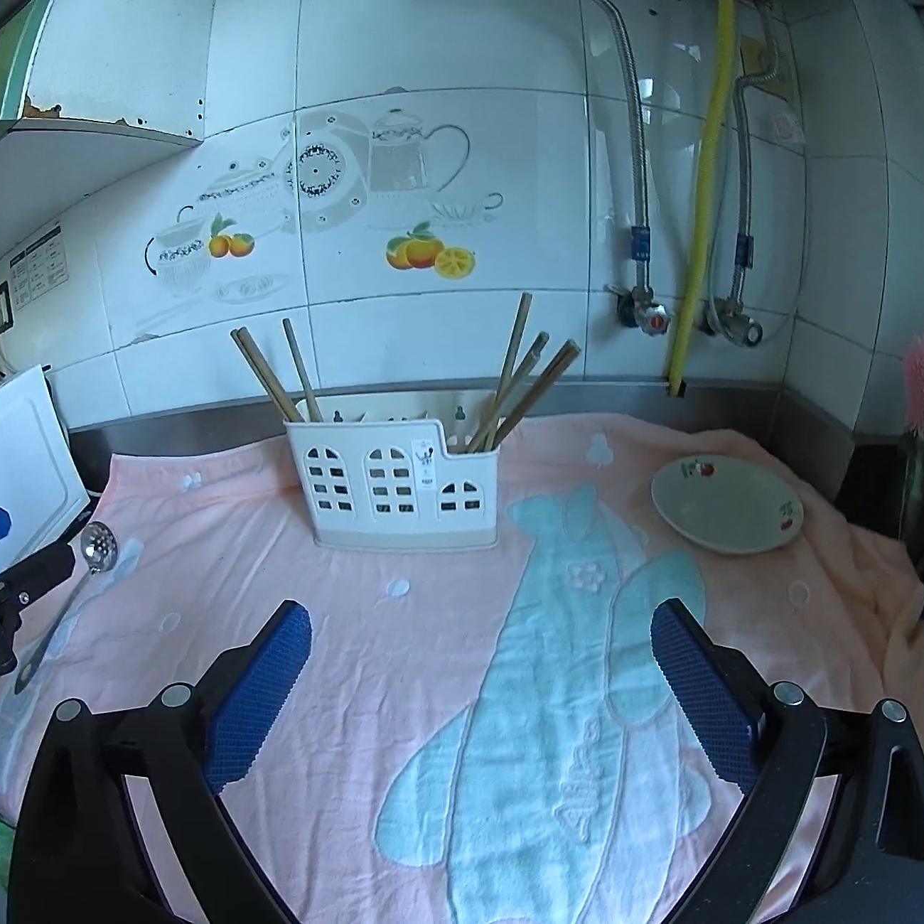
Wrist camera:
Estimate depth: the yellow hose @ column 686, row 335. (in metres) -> 0.479 metres.
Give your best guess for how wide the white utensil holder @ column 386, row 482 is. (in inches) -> 7.4 inches.
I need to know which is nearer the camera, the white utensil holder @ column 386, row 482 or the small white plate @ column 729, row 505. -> The white utensil holder.
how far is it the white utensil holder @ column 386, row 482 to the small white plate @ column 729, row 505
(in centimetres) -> 38.7 centimetres.
